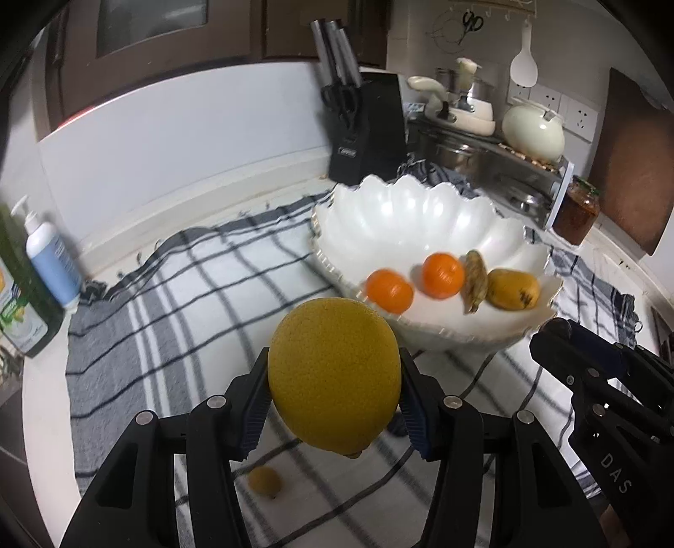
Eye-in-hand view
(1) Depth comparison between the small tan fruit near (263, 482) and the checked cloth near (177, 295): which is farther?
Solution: The checked cloth
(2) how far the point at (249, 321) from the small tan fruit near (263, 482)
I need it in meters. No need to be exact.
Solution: Approx. 0.15 m
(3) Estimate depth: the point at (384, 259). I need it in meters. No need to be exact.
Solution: Approx. 0.31 m
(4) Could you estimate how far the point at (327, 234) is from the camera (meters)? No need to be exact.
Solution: Approx. 0.27 m
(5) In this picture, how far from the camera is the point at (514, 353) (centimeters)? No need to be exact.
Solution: Approx. 22 cm
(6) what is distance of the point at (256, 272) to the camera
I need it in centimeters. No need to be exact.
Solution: Approx. 30 cm
